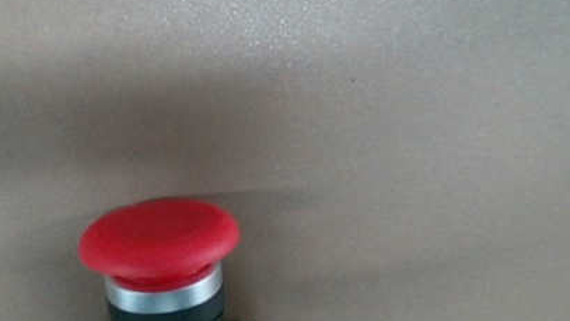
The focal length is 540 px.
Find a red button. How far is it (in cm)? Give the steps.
Location: (157, 244)
Edge pixels: (80, 245), (234, 245)
Apparent size = 234 - 80 = 154 px
Physical size ≈ 3.7 cm
Distance from the camera = focal length * physical size / apparent size = 540 * 3.7 / 154 = 13.0 cm
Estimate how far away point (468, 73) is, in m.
0.143
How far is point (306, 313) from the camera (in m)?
0.159
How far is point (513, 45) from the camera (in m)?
0.142
